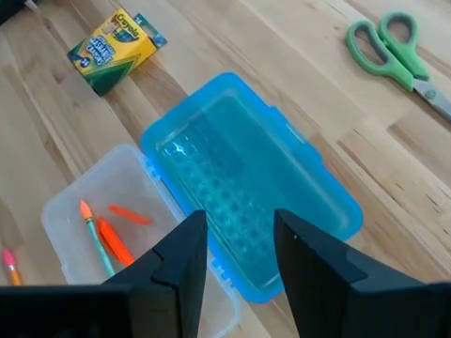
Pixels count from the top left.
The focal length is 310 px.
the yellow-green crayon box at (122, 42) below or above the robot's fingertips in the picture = above
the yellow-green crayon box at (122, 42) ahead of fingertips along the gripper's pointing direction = 33.4 cm
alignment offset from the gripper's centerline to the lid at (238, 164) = right: 1.4 cm; down: 6.0 cm
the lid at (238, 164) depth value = 34.2 cm
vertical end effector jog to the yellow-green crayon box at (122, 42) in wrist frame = up: 7.1 cm
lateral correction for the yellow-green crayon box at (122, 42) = left: 13.3 cm
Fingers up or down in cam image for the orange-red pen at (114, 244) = down
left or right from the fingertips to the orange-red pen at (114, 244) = left
